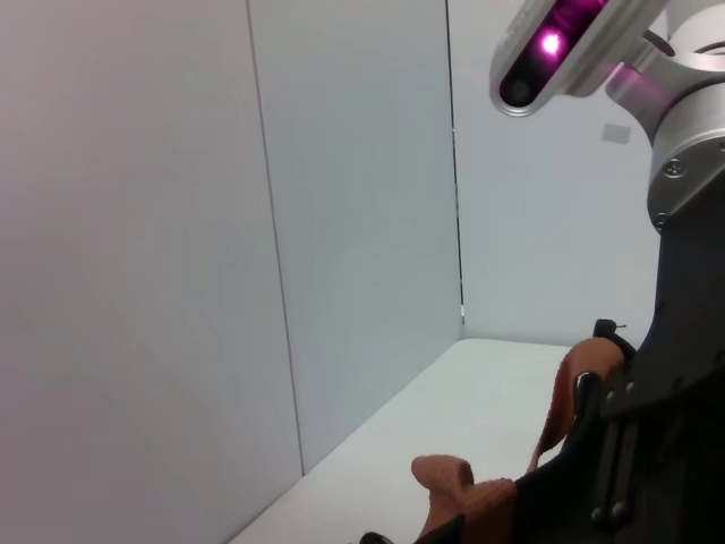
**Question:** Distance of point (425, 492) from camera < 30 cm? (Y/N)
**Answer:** N.

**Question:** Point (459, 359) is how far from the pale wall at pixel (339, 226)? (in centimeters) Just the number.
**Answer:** 29.7

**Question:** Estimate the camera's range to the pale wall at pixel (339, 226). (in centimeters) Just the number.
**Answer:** 65.9

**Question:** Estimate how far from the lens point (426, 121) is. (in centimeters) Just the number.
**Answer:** 82.0

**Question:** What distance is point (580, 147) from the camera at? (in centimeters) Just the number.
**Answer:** 83.4

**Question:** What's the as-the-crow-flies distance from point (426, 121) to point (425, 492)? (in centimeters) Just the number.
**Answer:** 43.6

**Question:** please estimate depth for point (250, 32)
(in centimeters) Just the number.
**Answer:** 53.4

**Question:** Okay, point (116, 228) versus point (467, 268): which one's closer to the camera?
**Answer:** point (116, 228)

